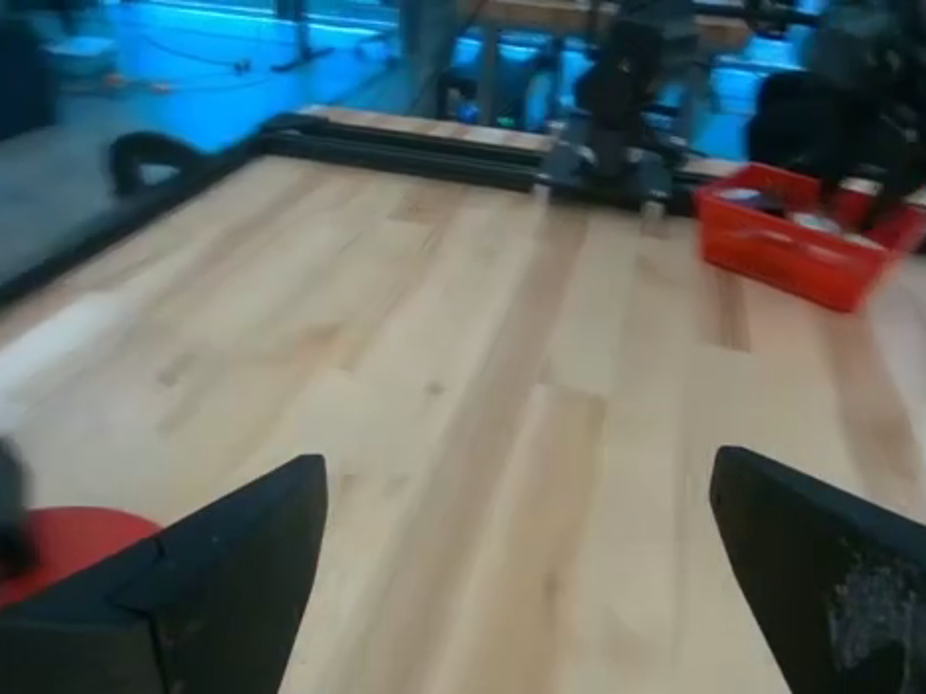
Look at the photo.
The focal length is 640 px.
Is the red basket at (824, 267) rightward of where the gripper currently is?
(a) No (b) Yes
(b)
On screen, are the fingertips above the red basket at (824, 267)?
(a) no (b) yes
(a)
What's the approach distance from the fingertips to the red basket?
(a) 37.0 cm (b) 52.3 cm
(a)
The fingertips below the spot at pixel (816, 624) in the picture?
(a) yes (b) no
(b)
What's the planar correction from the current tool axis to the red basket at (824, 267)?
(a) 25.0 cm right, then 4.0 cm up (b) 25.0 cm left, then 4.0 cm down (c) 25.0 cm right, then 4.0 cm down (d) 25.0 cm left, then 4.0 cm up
(c)
